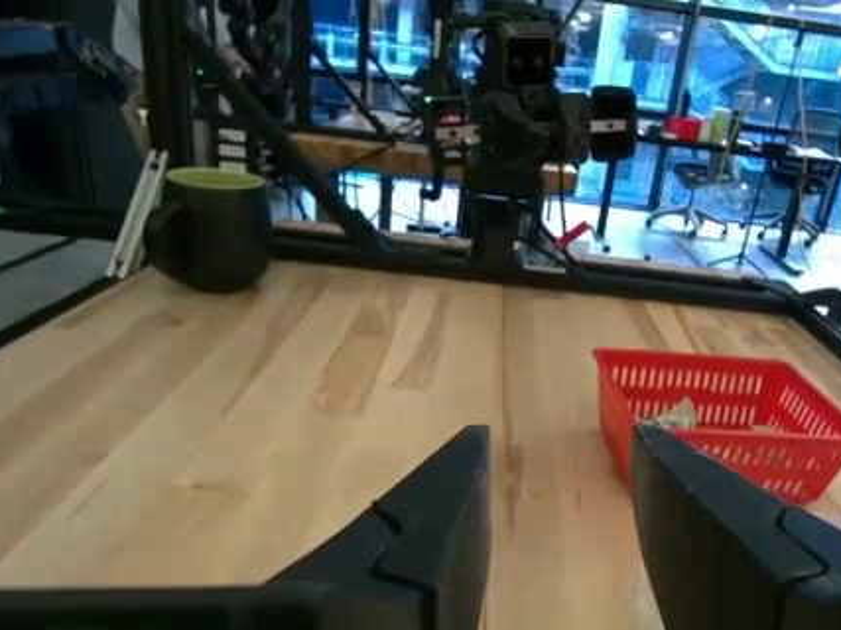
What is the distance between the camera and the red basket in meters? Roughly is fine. 0.38
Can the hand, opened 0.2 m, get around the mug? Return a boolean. true
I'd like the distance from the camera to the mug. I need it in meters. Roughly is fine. 0.57
